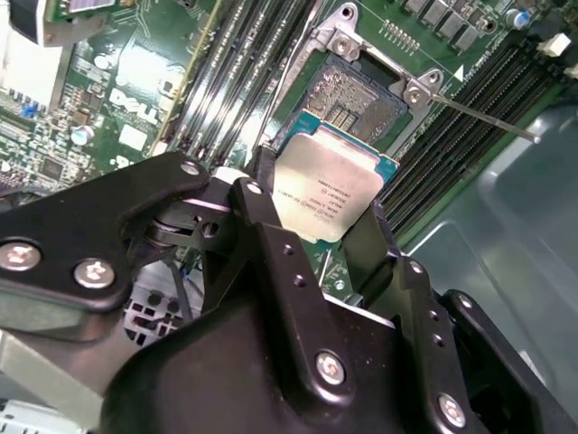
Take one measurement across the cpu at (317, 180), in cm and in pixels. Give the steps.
Real size: about 4.3 cm
Endpoints: (277, 156), (365, 209)
Size in pixels = sqrt((365 - 277)^2 + (209 - 156)^2) = 103 px
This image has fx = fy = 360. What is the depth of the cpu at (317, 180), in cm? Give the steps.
Distance from the camera = focal length * real size / size in pixels = 360 * 4.3 / 103 = 15.0 cm
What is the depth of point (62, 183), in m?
0.221
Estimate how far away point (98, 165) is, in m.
0.213
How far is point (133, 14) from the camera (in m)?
0.169
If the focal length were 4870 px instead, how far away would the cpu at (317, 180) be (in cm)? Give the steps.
Distance from the camera = focal length * real size / size in pixels = 4870 * 4.3 / 103 = 203.3 cm
